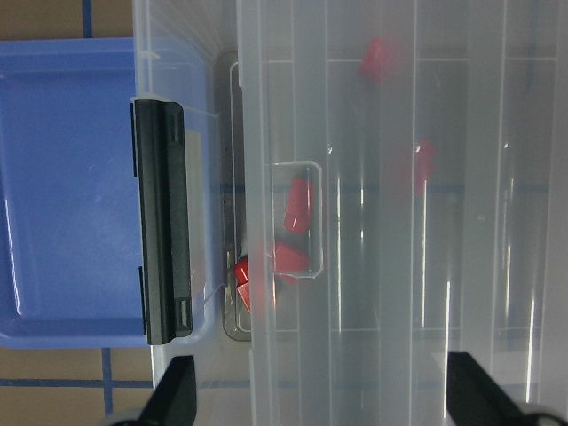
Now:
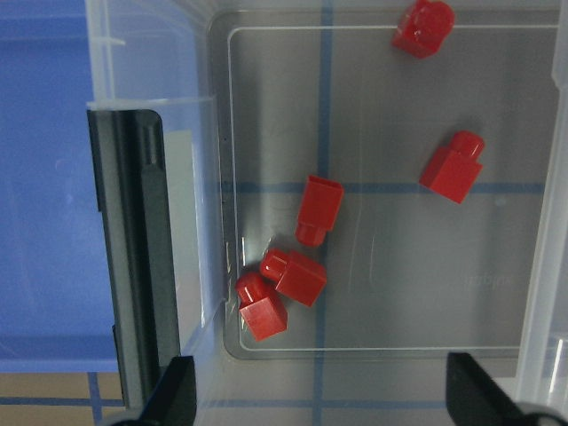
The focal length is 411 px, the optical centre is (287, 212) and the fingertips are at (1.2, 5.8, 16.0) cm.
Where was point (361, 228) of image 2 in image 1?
[336, 221]
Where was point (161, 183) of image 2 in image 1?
[181, 156]
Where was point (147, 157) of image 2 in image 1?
[172, 136]
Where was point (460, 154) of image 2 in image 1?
[411, 159]
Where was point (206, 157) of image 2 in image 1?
[211, 159]
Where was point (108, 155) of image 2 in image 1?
[146, 130]
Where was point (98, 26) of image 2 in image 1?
[142, 43]
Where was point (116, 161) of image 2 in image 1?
[151, 134]
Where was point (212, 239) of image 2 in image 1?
[214, 227]
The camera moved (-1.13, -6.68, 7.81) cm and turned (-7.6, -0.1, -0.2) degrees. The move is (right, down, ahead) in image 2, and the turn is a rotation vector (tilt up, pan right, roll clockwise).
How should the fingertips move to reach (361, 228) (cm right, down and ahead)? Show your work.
Match in image 1: (336, 221)
Lens distortion: small
Corrected for the turn = (336, 221) rotated by (7.6, 0.1, 0.2) degrees = (337, 166)
Shift in y = 166 - 228 = -62 px
Pixels from centre = 166 - 212 = -46 px
Depth = (focal length × move down - pixels from centre × move ahead) / shift = (411 × (-6.68) - (-46) × 7.81) / (-62) = (-2745.48 - (-359.26)) / (-62) = -2386.22 / (-62) = 38.5 cm
Right of the camera = (x - centre x) × depth / focal length = (361 - 287) × 38.5 / 411 = 6.9 cm
Down from the camera = (y - centre y) × depth / focal length = (228 - 212) × 38.5 / 411 = 1.5 cm
From the fingertips = (right, down, depth) - fingertips = (6.9, 1.5, 38.5) - (1.2, 5.8, 16.0) = (5.7, -4.3, 22.5) cm
Between the fingers? no
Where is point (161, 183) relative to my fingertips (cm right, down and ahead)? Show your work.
Match in image 1: (181, 156)
Lens distortion: small
Corrected for the turn = (181, 156) rotated by (7.6, 0.1, 0.2) degrees = (179, 99)
Shift in y = 99 - 183 = -84 px
Pixels from centre = 99 - 212 = -113 px
Depth = (focal length × move down - pixels from centre × move ahead) / shift = (411 × (-6.68) - (-113) × 7.81) / (-84) = (-2745.48 - (-882.53)) / (-84) = -1862.95 / (-84) = 22.2 cm
Right of the camera = (x - centre x) × depth / focal length = (161 - 287) × 22.2 / 411 = -6.8 cm
Down from the camera = (y - centre y) × depth / focal length = (183 - 212) × 22.2 / 411 = -1.6 cm
From the fingertips = (right, down, depth) - fingertips = (-6.8, -1.6, 22.2) - (1.2, 5.8, 16.0) = (-8.0, -7.4, 6.2) cm
Between the fingers? no
